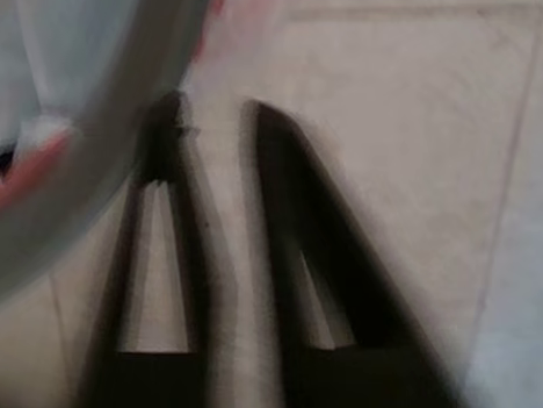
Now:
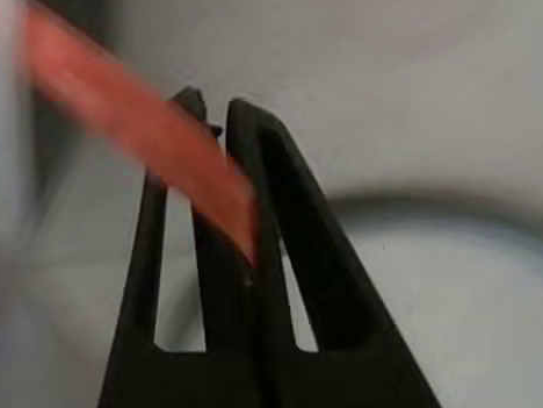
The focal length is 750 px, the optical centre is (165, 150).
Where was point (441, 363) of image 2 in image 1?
[362, 136]
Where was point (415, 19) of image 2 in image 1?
out of view
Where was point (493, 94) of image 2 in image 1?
out of view
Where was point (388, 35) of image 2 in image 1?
out of view
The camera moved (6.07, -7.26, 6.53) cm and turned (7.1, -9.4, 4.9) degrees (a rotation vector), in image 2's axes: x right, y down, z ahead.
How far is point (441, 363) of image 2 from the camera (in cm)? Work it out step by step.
Match in image 1: (362, 136)
Lens distortion: small
Without the rotation = (362, 136) rotated by (-7.1, 9.4, -4.9) degrees = (504, 208)
Shift in y = 208 - 363 = -155 px
Pixels from centre = 208 - 150 = 58 px
Depth = (focal length * move down - pixels from centre * move ahead) / shift = (750 * (-7.26) - 58 * 6.53) / (-155) = (-5445 - 378.74) / (-155) = -5823.74 / (-155) = 37.6 cm
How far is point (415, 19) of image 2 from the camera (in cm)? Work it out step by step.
Match in image 1: out of view, so can't triangulate
Estimated depth ≈ 30.6 cm
